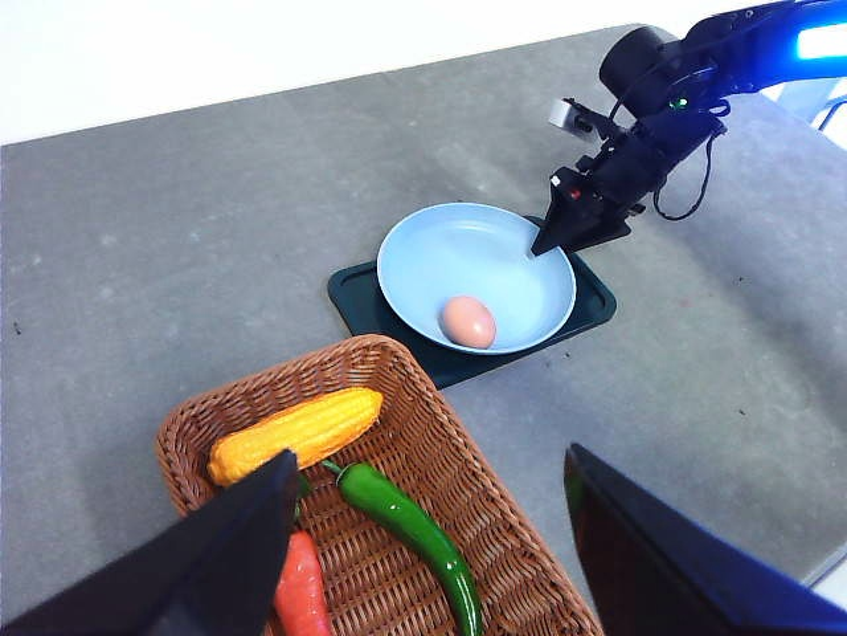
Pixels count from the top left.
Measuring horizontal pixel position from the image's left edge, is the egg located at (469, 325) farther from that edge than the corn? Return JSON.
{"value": "yes"}
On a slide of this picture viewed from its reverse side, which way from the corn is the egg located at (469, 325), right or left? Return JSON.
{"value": "left"}
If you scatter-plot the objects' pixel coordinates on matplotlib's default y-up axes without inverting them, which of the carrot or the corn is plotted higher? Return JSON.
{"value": "the carrot"}
